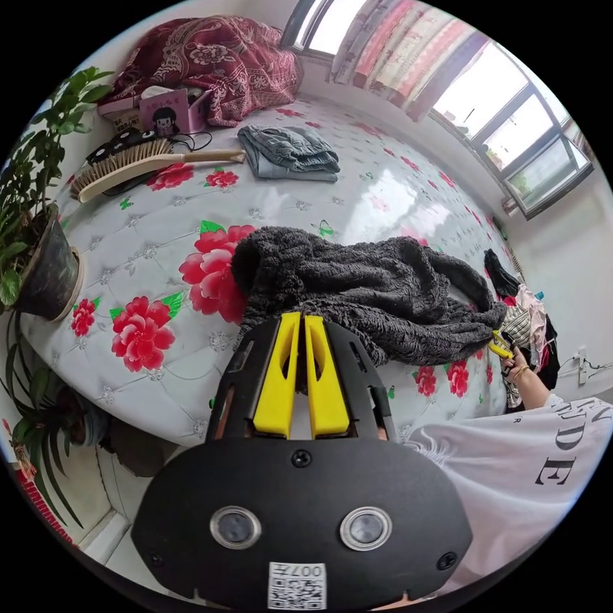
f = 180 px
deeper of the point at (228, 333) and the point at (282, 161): point at (282, 161)
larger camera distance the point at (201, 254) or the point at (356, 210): point at (356, 210)
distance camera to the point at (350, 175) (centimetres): 51.8
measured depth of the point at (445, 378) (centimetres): 37.6
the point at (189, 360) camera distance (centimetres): 23.9
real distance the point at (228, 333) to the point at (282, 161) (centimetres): 43.9
